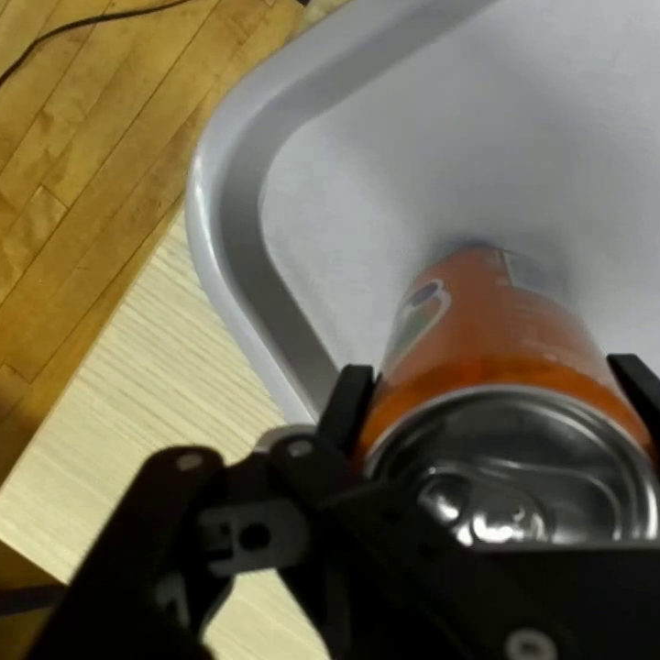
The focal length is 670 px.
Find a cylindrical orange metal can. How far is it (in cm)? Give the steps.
Position in the image: (506, 423)
Edge pixels: (373, 397), (621, 392)
Size in the image = sqrt((621 - 373)**2 + (397 - 392)**2) = 248 px
True size ~ 4.8 cm
Depth = focal length * true size / size in the image = 670 * 4.8 / 248 = 13.0 cm
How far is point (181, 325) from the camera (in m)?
0.248
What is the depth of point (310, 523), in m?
0.105
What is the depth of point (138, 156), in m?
0.995
